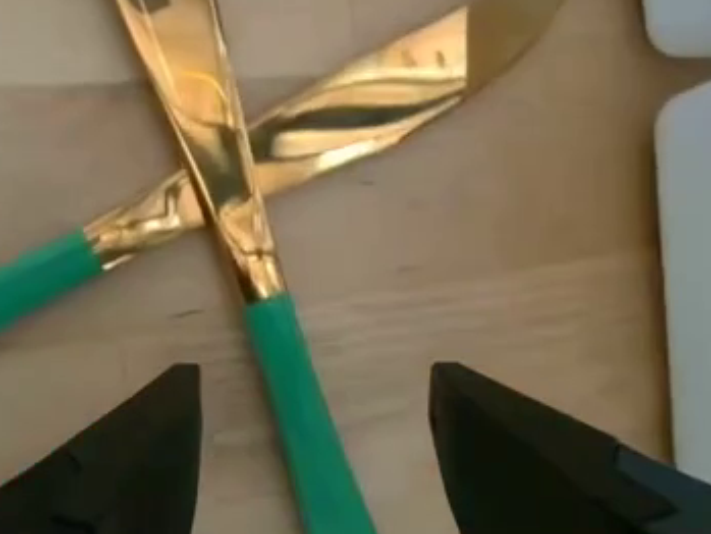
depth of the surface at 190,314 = 126mm
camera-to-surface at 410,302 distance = 151mm
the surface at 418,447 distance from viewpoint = 152mm
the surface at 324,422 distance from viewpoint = 135mm
